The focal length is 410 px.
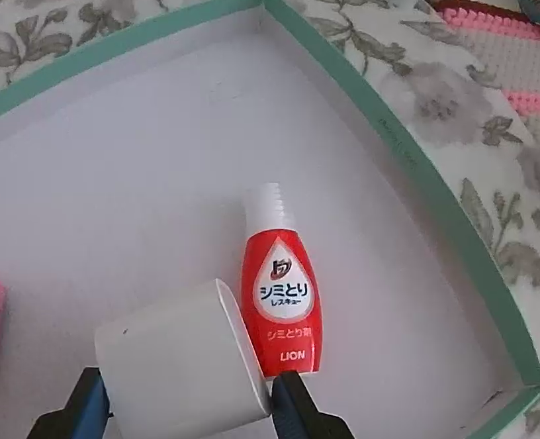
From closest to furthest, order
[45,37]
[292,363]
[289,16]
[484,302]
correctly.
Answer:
[292,363], [484,302], [289,16], [45,37]

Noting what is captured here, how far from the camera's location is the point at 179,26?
19.2 cm

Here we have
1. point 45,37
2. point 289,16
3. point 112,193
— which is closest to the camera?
point 112,193

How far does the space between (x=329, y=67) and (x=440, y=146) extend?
0.07 meters

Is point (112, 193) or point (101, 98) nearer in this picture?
point (112, 193)

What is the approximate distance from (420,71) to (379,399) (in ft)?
0.58

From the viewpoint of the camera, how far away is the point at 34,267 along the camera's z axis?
0.15 metres

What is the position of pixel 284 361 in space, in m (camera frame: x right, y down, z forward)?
(0.006, 0.045, 0.126)

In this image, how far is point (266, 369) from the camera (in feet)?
0.41

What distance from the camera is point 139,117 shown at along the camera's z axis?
18.8cm

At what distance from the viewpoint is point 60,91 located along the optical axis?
18.2cm

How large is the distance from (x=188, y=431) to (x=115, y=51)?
176 mm

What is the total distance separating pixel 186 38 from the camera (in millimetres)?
200

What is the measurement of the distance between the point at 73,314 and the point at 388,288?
0.13m

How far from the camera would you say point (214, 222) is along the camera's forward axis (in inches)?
6.53

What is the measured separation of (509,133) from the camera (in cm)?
20.3

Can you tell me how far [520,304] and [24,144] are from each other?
25.4cm

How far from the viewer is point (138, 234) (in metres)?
0.16

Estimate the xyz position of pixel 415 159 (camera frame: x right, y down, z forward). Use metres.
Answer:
(0.060, -0.025, 0.159)

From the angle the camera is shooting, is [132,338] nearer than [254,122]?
Yes

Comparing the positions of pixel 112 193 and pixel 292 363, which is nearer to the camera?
pixel 292 363

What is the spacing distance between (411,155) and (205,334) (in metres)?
0.11

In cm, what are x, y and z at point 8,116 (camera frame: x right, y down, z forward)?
(-13.0, -5.8, 17.4)
